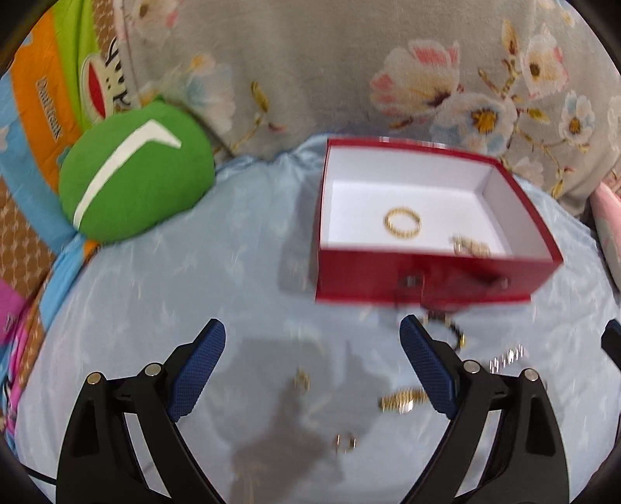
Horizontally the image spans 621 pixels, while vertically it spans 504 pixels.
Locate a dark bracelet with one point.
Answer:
[455, 329]

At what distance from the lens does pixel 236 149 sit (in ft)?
1.63

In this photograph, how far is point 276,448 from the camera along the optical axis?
0.502ft

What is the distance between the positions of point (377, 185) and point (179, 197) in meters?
0.37

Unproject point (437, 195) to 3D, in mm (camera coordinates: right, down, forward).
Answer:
(235, -104, 389)

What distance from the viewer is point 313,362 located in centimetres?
21.5

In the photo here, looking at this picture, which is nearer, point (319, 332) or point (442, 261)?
point (442, 261)

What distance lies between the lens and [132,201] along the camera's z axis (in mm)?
338

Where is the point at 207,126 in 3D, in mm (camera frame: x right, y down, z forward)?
(-227, -277, 441)

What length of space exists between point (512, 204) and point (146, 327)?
576 mm

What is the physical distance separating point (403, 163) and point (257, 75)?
0.32m

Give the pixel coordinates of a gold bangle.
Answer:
(403, 223)

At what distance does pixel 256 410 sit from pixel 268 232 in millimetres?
244

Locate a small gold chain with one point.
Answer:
(470, 246)

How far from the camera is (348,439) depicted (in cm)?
15.9

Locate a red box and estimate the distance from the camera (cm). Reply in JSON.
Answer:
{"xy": [427, 275], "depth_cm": 21.9}

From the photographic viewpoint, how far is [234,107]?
41.0cm

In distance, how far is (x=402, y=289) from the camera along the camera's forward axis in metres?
0.24

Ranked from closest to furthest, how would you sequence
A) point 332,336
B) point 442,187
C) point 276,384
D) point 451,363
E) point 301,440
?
point 451,363, point 301,440, point 276,384, point 332,336, point 442,187

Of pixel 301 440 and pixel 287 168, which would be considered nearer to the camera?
pixel 301 440

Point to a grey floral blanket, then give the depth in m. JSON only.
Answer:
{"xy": [311, 58], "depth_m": 0.326}

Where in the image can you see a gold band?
(402, 401)

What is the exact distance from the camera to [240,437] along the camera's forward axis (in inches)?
6.24
